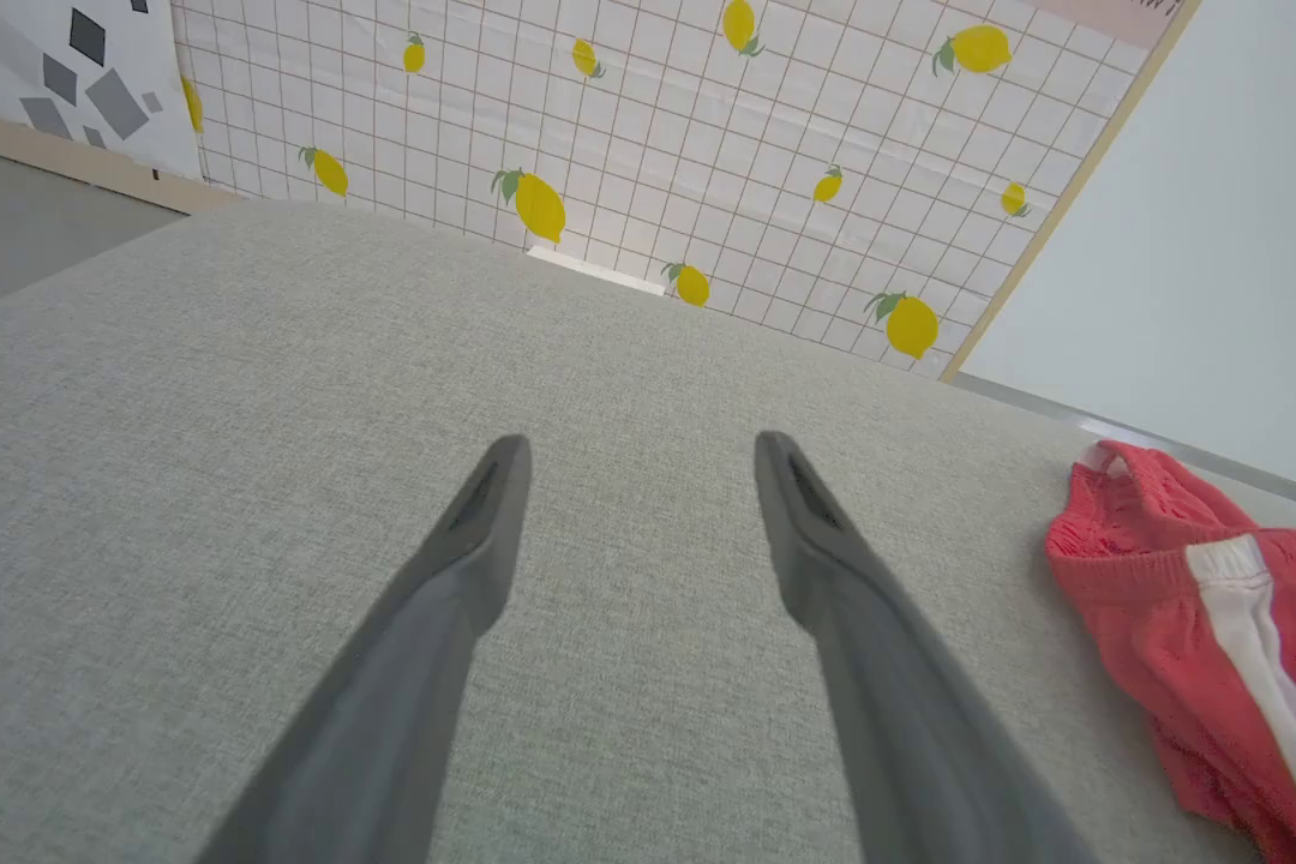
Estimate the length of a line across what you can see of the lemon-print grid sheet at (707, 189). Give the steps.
Physical span: about 124.0 cm
Endpoints: (228, 189), (1065, 189)
Span in the image = 1065 - 228 = 837 px
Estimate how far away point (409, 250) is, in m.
0.382
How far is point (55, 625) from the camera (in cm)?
15.8
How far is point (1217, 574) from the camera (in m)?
0.190
